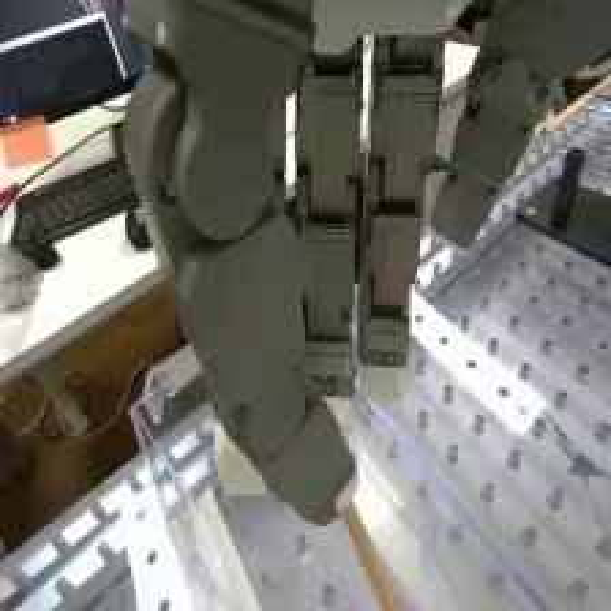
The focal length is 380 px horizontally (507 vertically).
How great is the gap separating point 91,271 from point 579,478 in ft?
1.923

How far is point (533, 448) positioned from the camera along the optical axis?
0.228m

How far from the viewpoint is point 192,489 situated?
0.820 feet

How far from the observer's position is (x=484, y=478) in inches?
8.81

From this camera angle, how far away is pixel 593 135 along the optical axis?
1.442 ft

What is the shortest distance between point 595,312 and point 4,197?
0.954m

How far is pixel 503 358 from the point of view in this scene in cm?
27.0

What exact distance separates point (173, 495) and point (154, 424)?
0.033m

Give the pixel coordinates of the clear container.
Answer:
(175, 443)

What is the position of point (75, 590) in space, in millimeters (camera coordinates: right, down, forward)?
(-142, 131, 225)

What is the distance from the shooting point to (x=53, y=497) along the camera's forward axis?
1.219 m

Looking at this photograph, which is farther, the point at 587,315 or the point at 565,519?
the point at 587,315

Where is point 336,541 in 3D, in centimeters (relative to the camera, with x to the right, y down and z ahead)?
(1.6, 10.2, 21.2)

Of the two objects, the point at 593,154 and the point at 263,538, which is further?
the point at 593,154

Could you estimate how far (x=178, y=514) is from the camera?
20.8cm

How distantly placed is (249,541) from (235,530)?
0.037ft

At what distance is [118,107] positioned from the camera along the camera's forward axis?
0.931m

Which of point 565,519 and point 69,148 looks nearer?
point 565,519
